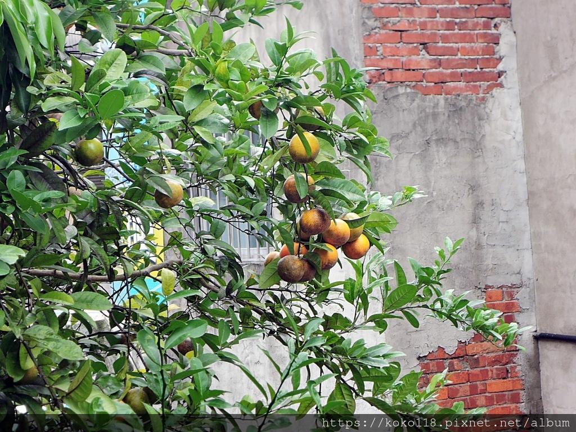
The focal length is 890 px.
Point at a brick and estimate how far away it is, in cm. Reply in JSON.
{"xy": [493, 11], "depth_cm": 476.0}
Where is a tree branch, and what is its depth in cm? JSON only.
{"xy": [100, 277], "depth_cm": 229.9}
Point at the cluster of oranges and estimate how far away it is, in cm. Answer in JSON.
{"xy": [315, 225], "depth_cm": 206.8}
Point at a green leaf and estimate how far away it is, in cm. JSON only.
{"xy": [187, 332], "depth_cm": 187.9}
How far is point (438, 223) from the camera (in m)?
4.612
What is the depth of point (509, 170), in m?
4.760
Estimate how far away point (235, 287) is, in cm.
232.4
